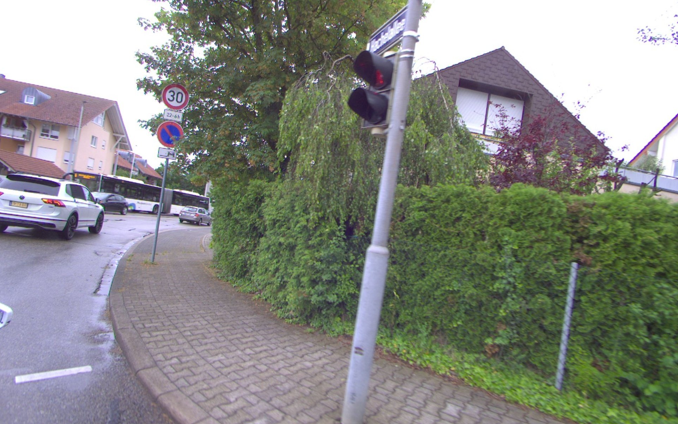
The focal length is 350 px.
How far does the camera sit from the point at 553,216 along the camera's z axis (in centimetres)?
357

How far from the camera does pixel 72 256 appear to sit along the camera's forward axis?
26.4 ft

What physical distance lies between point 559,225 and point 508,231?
1.55 ft

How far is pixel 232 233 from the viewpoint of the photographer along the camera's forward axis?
7.14 metres

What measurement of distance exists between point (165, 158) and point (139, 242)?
241 inches

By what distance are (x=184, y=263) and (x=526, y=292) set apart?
7.64 m

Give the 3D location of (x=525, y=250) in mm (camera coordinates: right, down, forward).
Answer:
(1973, 392, 3663)

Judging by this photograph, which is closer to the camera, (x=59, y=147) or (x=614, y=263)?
(x=614, y=263)

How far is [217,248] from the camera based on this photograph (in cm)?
814

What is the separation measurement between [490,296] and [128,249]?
34.3 ft

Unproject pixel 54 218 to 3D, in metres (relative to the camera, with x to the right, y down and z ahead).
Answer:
(-7.48, 0.16, 9.22)

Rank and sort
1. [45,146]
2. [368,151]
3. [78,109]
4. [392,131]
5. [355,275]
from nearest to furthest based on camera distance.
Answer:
[392,131]
[355,275]
[368,151]
[45,146]
[78,109]

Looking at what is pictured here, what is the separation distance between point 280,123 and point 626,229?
4094 millimetres

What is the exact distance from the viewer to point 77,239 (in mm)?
10809

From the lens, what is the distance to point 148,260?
28.3 feet

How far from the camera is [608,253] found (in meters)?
3.28

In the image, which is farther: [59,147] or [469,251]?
[59,147]

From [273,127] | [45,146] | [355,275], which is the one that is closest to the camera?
[355,275]

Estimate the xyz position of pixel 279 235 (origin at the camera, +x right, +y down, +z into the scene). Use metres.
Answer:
(-0.93, 0.36, 5.50)

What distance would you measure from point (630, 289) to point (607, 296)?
0.20m

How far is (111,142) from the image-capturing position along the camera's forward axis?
2035 inches

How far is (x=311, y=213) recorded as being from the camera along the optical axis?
4891mm

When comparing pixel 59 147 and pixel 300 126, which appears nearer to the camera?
pixel 300 126
